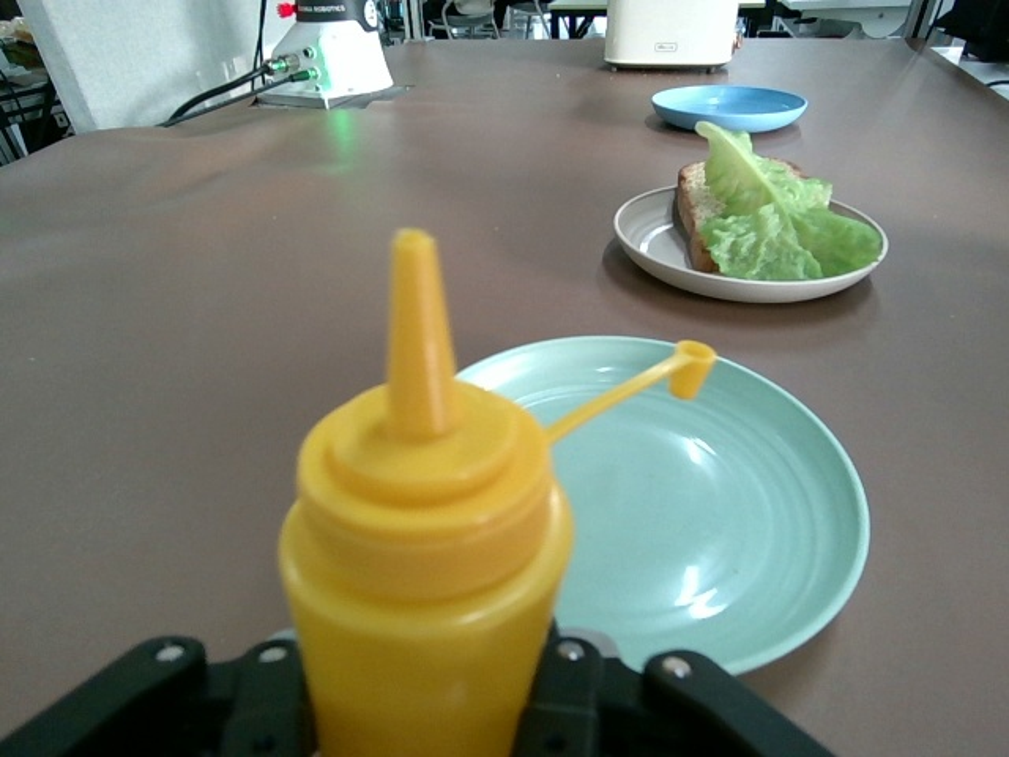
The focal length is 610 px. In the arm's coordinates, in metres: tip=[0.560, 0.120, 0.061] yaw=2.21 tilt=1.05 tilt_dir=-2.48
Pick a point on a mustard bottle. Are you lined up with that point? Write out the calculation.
Mustard bottle: pixel (424, 568)
Spot straight below the gripper: (468, 603)
Offset right in the picture ≈ 0.001 m
Offset up in the picture ≈ -0.041 m, after correcting for the viewing angle (in raw pixels, the point is above the landing spot)
Picture right, in the arm's axes = (cos(yaw), sin(yaw)) = (cos(2.21), sin(2.21)) = (-0.597, 0.803)
Picture up, in the arm's axes = (-sin(yaw), cos(yaw)) = (-0.803, -0.597)
Move = offset right · picture right + offset up · picture up = 0.001 · (-0.597, 0.803) + (-0.041) · (-0.803, -0.597) = (0.032, 0.025) m
Goal = tip + move = (0.560, 0.120) + (0.032, 0.025) = (0.592, 0.145) m
Distance to move = √(0.032² + 0.025²) = 0.041 m
Lined up (within 0.02 m)? 0.041 ≥ 0.02, so no
